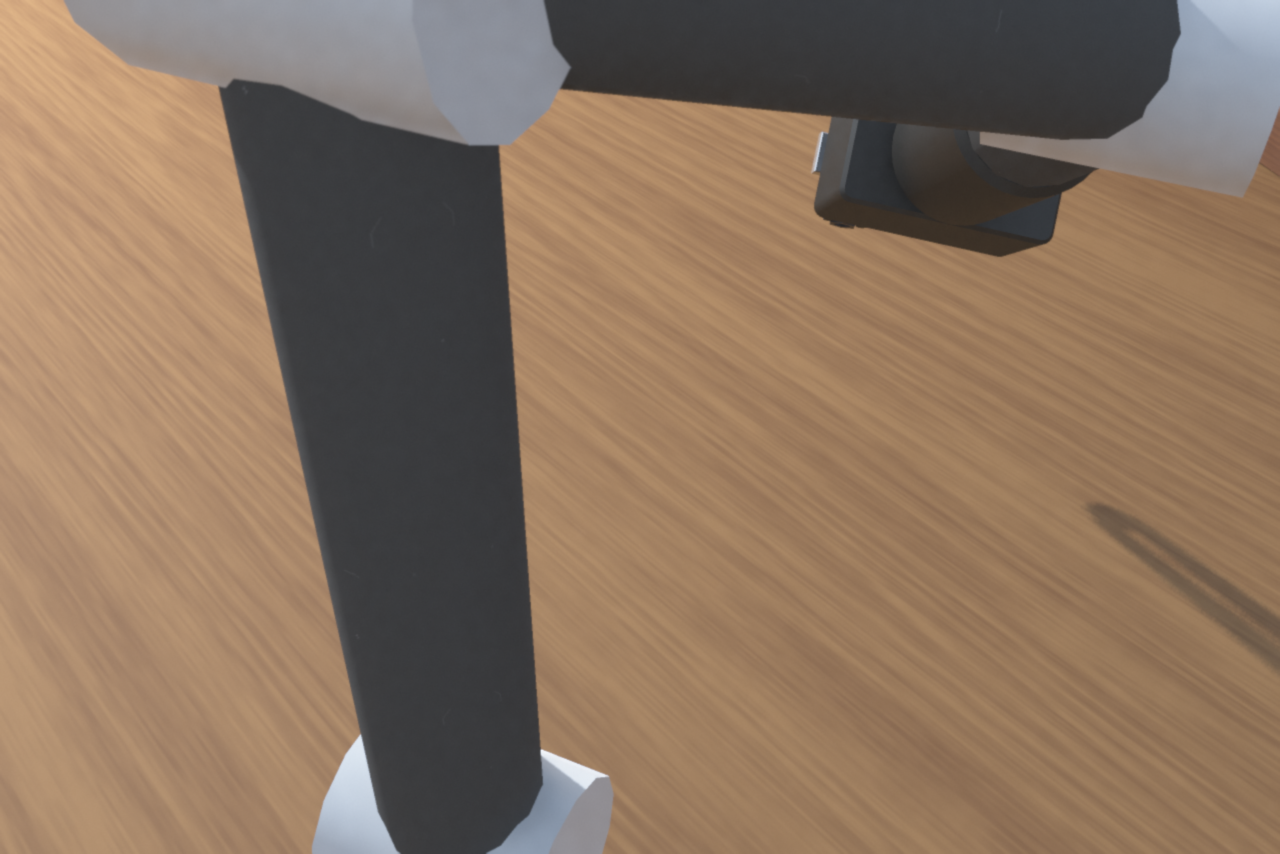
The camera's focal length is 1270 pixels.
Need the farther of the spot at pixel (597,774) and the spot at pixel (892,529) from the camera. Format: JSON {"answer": "spot at pixel (892,529)"}
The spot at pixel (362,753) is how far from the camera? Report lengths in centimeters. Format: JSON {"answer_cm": 38.1}
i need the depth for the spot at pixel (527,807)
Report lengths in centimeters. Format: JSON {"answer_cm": 36.2}
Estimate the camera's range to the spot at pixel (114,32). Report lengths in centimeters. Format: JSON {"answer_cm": 21.1}
